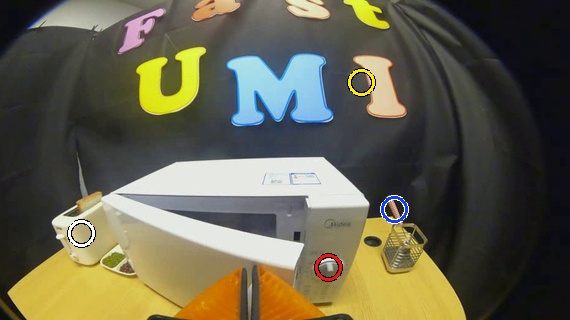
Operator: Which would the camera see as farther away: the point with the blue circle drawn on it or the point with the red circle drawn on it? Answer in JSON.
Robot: {"result": "point with the blue circle drawn on it"}
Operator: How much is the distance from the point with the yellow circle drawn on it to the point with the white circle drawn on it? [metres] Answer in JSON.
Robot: {"result_m": 1.007}
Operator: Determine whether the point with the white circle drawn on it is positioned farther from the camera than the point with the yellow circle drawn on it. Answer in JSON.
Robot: {"result": false}
